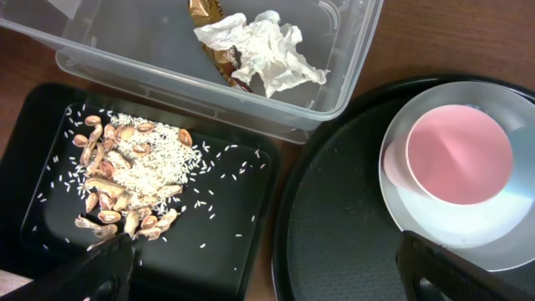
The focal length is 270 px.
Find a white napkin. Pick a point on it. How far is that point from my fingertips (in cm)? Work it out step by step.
Where the fingertips would meet: at (265, 247), depth ≈ 9.5 cm
White napkin: at (264, 41), depth ≈ 26.9 cm
Ahead = object depth − fingertip depth = 26.9 − 9.5 = 17.4 cm
Right of the fingertips ≈ -0.3 cm
Down from the fingertips ≈ -14.3 cm
Distance = √(ahead² + right² + down²) = √(17.4² + (-0.3)² + (-14.3)²) = 22.5 cm
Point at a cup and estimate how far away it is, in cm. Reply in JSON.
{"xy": [448, 161], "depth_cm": 24.5}
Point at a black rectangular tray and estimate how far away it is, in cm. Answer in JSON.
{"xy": [186, 272], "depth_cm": 28.0}
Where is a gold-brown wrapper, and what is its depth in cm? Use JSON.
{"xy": [221, 59], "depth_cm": 28.4}
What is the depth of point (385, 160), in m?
0.27
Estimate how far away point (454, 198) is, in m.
0.20
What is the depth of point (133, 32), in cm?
32.3
